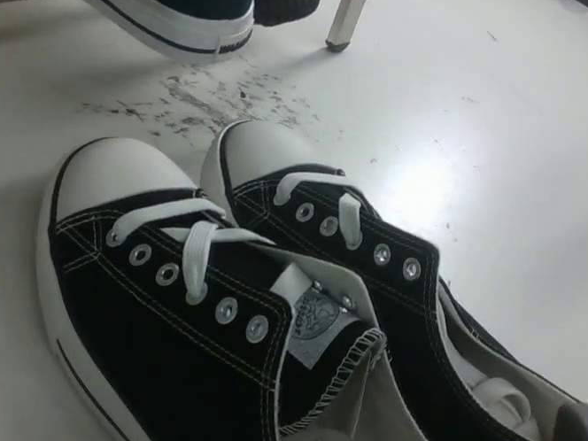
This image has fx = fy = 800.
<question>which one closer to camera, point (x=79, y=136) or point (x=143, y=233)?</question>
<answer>Point (x=143, y=233)</answer>
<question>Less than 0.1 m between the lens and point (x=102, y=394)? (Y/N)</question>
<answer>N</answer>
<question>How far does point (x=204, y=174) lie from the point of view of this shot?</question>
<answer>Roughly 0.446 m</answer>
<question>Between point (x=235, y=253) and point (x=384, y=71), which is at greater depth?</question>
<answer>Point (x=384, y=71)</answer>
